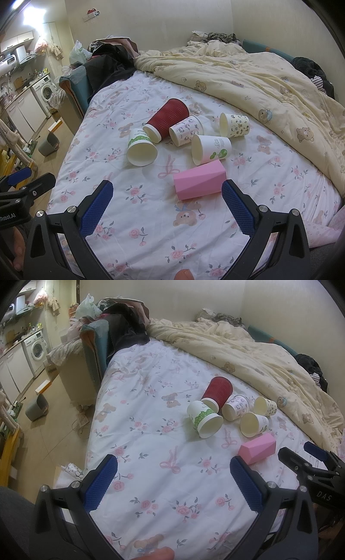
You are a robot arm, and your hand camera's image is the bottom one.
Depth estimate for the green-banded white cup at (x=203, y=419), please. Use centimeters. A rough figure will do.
The green-banded white cup at (x=203, y=419) appears at a camera distance of 29cm.
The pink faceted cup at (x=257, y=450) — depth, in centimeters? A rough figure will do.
Relative to the camera, the pink faceted cup at (x=257, y=450) sits at a depth of 26cm.
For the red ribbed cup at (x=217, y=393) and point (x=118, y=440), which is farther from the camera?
Depth comparison of the red ribbed cup at (x=217, y=393) and point (x=118, y=440): the farther is the red ribbed cup at (x=217, y=393).
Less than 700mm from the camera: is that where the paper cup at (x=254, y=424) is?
yes
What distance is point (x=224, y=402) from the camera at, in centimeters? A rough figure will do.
The camera is separated from point (x=224, y=402) by 38cm.
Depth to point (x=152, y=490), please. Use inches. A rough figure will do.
Relative to the camera, point (x=152, y=490) sits at a depth of 9in.
